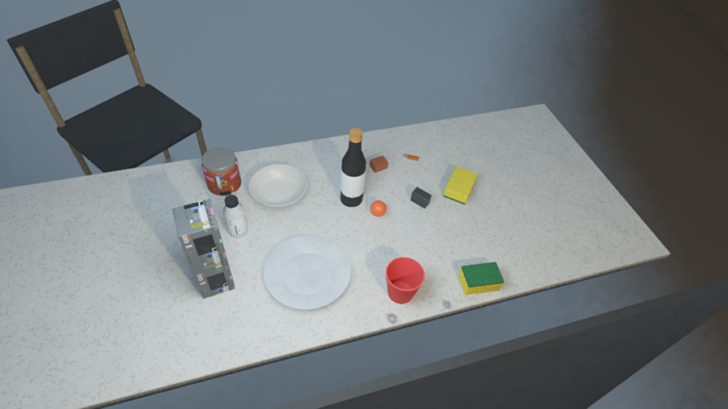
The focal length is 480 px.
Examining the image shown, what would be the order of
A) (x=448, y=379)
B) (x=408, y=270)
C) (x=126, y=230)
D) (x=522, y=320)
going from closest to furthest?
(x=448, y=379) < (x=408, y=270) < (x=126, y=230) < (x=522, y=320)

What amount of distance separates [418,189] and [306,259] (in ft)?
1.135

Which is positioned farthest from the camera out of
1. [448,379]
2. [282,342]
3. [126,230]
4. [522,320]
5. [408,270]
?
[522,320]

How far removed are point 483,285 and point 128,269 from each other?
80.3cm

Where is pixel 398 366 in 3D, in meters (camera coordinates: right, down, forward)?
(0.136, 0.637, 1.871)

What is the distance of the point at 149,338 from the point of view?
3.213 ft

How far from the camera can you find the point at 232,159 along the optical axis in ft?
3.884

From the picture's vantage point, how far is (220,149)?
3.946ft

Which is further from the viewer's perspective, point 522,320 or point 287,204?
point 522,320

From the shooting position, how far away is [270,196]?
1239 mm

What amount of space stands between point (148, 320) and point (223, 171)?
1.256 ft

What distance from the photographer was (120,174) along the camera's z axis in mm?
1261

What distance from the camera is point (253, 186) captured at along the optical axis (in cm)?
123.3

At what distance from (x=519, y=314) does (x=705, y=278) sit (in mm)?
960

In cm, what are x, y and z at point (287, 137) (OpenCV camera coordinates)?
(-43.1, -37.6, 267.2)

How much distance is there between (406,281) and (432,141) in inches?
19.77

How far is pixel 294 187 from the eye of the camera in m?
1.264

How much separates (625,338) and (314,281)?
2.293 feet

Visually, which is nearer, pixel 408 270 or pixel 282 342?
pixel 282 342

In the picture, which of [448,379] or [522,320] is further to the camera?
[522,320]

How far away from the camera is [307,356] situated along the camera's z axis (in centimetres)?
187.3

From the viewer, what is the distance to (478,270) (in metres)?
1.090

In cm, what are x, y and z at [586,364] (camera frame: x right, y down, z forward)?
(52.8, 38.1, 113.3)
